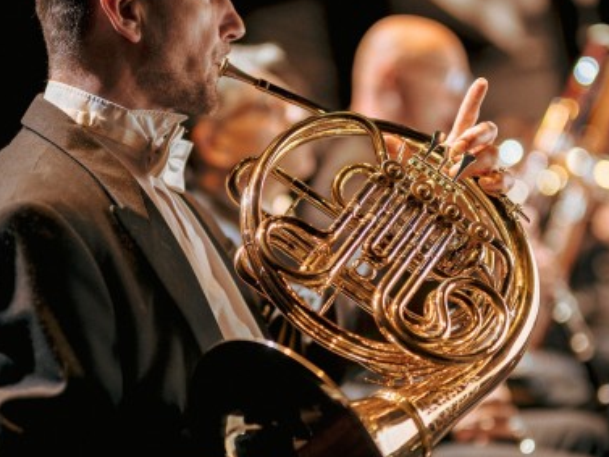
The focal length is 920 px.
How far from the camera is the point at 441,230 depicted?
168cm

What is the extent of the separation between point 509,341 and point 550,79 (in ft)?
18.6

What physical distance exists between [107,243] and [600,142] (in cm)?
317

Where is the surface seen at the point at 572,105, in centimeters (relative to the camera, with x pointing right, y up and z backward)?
(115, 53, -384)

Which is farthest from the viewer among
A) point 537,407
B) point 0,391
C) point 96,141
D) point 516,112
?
point 516,112

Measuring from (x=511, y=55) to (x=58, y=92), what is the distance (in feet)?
18.3

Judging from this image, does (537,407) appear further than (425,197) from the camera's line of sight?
Yes

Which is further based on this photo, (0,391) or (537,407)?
(537,407)

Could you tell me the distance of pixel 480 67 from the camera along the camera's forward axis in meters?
6.57

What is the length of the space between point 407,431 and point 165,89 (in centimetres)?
73

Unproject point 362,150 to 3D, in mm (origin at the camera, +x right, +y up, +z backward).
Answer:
(169, 224, -2643)

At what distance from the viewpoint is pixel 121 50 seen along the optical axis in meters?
1.62

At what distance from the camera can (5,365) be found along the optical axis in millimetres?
1265

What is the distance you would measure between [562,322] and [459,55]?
4.74ft

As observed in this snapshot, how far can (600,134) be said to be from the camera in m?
4.10

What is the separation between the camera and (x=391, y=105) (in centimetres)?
297

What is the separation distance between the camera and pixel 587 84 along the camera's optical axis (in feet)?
12.5

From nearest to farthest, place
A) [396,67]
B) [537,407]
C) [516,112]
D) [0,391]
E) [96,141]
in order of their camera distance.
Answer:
[0,391], [96,141], [396,67], [537,407], [516,112]

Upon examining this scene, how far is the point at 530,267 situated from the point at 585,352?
90.1 inches

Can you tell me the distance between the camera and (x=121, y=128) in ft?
5.31

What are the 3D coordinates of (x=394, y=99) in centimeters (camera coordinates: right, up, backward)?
(30, 42, -297)

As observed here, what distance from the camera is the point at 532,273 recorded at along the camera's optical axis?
1687mm

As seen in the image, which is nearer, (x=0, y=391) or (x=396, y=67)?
(x=0, y=391)
